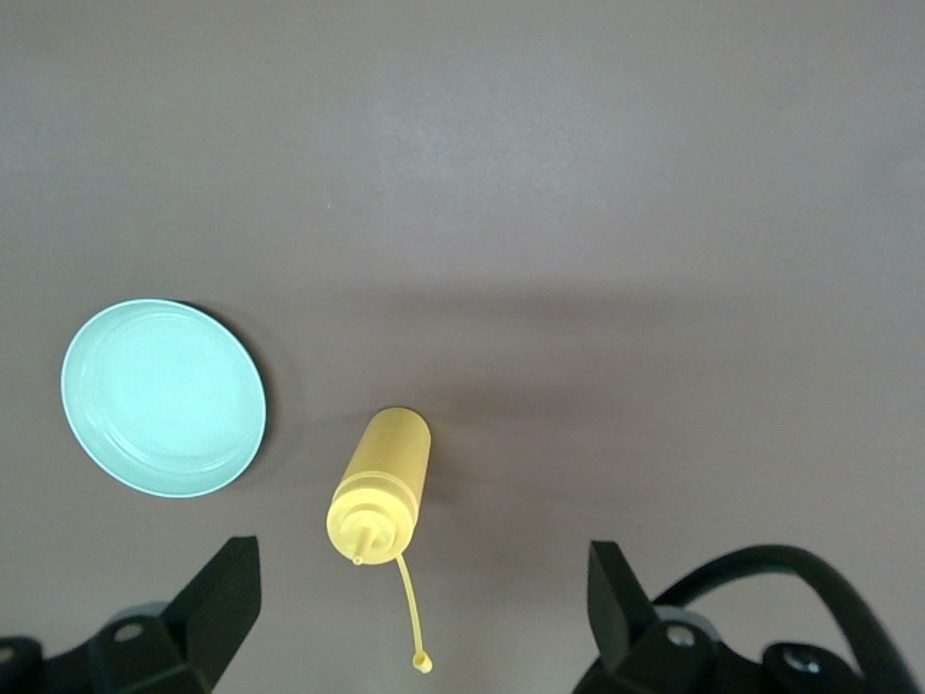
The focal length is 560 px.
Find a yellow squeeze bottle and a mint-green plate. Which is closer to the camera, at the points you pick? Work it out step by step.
Yellow squeeze bottle: pixel (377, 495), depth ≈ 38.9 cm
Mint-green plate: pixel (162, 389), depth ≈ 54.8 cm
Comparison: 38.9 < 54.8
Closer to the camera: yellow squeeze bottle
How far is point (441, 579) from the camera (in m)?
0.590
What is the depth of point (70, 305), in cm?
53.6
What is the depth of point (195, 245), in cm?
51.6
